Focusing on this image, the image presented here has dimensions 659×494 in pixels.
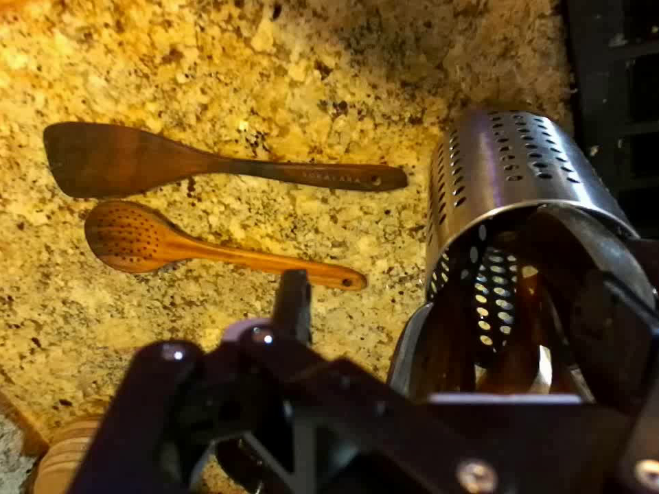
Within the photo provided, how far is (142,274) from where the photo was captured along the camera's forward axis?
1.803 ft

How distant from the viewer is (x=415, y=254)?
0.48 metres

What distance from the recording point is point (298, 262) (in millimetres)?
510

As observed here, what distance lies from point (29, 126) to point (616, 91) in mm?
498

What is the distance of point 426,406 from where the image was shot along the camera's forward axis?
93 mm

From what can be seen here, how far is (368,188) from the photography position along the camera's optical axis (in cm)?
45.5

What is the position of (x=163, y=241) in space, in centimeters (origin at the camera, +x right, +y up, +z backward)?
(-16.8, 0.6, -52.0)

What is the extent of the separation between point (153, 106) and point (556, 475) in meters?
0.44

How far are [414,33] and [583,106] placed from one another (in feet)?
0.46

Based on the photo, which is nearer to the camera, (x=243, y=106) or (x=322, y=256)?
(x=243, y=106)

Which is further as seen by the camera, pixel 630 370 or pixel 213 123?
pixel 213 123

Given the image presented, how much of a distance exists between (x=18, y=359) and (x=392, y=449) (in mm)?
716

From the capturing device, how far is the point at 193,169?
472mm

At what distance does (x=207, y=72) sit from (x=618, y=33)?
12.27 inches

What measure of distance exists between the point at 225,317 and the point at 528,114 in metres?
0.38

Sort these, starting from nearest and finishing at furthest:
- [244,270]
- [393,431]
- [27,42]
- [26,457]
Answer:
[393,431], [27,42], [244,270], [26,457]

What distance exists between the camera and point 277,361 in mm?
107

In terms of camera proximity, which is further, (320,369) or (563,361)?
(563,361)

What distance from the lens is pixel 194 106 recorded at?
0.44 meters

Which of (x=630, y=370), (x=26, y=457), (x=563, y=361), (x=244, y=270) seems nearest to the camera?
(x=630, y=370)

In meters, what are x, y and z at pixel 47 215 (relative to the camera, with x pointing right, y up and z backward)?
(-0.286, 0.032, -0.526)

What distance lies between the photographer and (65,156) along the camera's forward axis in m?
0.48

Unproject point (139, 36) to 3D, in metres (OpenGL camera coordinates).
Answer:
(-0.153, 0.170, -0.415)
